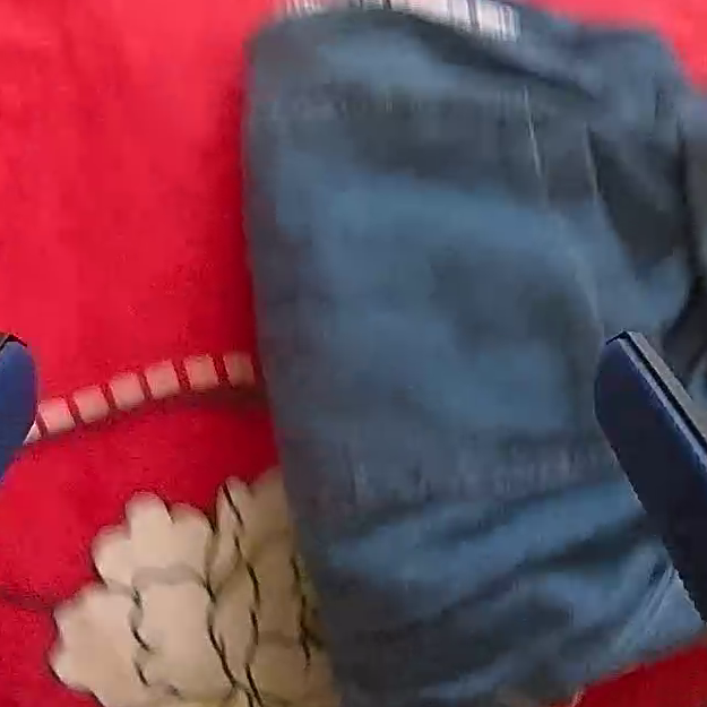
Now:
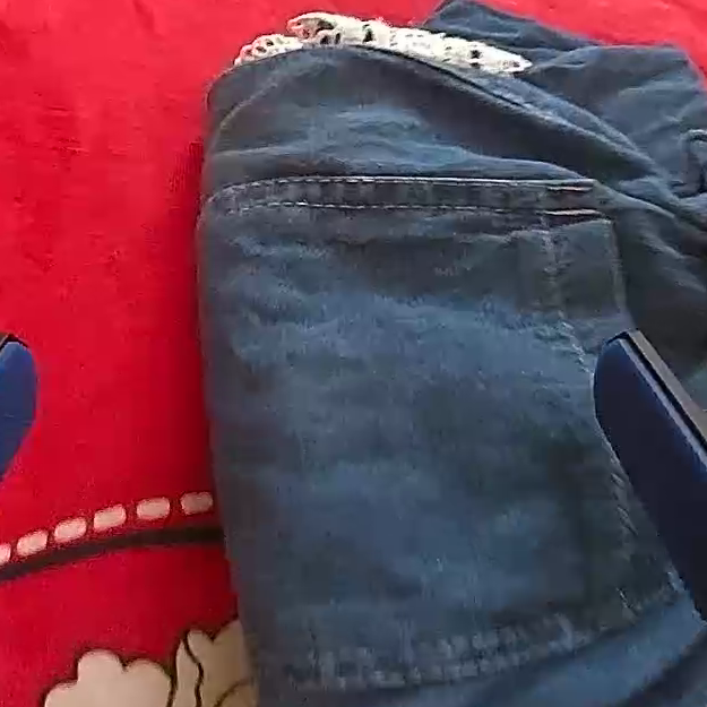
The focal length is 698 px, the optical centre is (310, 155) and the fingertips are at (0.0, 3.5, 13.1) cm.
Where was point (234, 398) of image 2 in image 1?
[277, 273]
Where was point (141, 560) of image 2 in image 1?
[190, 416]
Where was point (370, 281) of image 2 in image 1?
[391, 198]
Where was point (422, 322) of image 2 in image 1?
[436, 227]
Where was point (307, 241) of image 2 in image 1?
[335, 169]
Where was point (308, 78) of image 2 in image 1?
[333, 45]
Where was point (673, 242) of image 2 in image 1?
[652, 199]
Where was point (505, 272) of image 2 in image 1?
[505, 193]
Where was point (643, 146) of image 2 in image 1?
[625, 117]
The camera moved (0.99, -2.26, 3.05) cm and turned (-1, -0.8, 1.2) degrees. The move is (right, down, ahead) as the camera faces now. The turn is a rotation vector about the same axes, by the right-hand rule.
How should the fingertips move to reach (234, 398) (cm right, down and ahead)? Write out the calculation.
Same point in image 1: (277, 273)
Lens distortion: too large to triangulate
Depth by eye ≈ 12.4 cm
Right of the camera ≈ -1.4 cm
Down from the camera ≈ 4.5 cm
From the fingertips = (right, down, depth) − fingertips = (-1.4, 4.5, 12.4) − (0.0, 3.5, 13.1) = (-1.4, 1.0, -0.7) cm
Between the fingers? yes
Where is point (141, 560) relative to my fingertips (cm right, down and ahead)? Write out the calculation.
Same point in image 1: (190, 416)
Lens distortion: too large to triangulate
Depth by eye ≈ 12.0 cm
Right of the camera ≈ -3.4 cm
Down from the camera ≈ 8.1 cm
From the fingertips = (right, down, depth) − fingertips = (-3.4, 8.1, 12.0) − (0.0, 3.5, 13.1) = (-3.4, 4.6, -1.1) cm
Between the fingers? no
